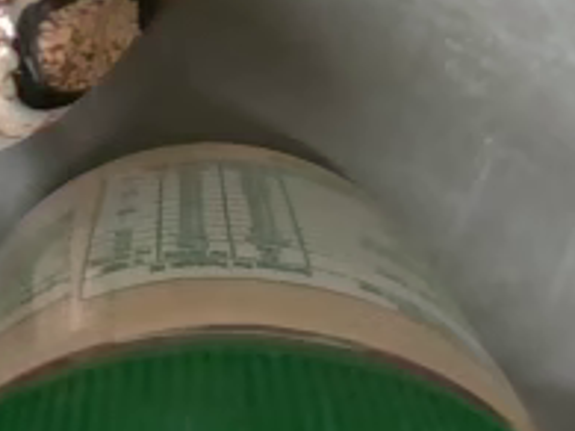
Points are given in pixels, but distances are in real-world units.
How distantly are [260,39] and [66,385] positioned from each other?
0.062 metres

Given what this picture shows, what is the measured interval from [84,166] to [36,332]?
0.048 meters

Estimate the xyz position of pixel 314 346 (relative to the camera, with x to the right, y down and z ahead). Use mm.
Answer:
(2, 11, 79)

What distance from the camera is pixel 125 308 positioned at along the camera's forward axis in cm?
8.2

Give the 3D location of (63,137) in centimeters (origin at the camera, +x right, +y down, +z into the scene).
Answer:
(-3.0, -1.0, 12.6)

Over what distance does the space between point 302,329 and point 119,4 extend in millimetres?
47

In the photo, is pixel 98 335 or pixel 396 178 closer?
pixel 98 335

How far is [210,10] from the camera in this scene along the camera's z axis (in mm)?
122

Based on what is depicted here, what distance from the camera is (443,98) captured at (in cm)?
12.7

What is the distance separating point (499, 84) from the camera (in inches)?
5.01

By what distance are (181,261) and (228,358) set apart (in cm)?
1.6

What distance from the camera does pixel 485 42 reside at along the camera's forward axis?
125 millimetres

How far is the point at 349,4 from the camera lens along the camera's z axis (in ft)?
0.403

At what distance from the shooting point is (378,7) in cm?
12.3

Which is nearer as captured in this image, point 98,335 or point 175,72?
point 98,335

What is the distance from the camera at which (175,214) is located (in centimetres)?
10.0

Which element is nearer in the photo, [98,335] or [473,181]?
[98,335]

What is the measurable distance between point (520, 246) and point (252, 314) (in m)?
0.063

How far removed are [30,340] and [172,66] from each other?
0.052 metres

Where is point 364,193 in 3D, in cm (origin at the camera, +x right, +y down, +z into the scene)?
(1.0, -0.3, 12.9)

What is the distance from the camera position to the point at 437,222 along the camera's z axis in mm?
133
